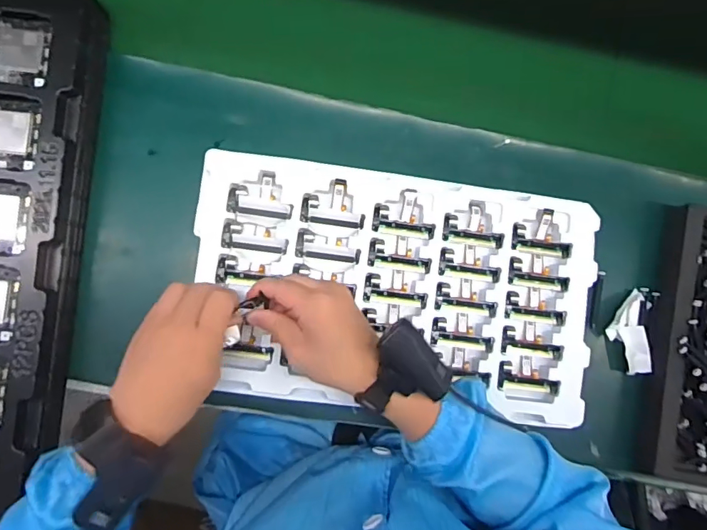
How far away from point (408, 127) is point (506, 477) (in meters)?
0.368

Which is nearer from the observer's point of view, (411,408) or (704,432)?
(411,408)

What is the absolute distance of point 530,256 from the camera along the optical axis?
533mm

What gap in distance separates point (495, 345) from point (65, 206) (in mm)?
460

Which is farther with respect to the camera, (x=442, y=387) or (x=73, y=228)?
(x=73, y=228)

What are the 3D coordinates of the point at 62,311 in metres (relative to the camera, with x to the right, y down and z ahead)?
(-0.290, 0.047, 0.478)

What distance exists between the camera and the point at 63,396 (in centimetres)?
48.6

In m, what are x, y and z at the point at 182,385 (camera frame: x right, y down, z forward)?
(-0.135, 0.096, 0.380)

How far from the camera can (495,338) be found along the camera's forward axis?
51.0cm

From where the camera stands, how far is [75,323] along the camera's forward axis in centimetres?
49.8

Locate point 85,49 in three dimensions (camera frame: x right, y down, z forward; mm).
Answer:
(-270, -217, 483)

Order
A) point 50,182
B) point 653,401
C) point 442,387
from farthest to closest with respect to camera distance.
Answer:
point 653,401, point 50,182, point 442,387

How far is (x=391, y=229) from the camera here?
1.717ft

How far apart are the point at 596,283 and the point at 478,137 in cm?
21.0

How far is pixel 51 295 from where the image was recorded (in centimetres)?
46.4

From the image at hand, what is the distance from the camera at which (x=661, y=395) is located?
20.16 inches

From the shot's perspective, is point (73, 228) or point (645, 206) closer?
point (73, 228)

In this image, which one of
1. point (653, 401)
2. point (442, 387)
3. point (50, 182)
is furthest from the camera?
point (653, 401)

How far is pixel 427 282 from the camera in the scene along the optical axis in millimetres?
511

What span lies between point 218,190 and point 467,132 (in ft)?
0.926

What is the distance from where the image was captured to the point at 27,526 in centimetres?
36.5

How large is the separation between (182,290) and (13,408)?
0.203 m

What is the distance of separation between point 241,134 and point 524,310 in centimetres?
36.4
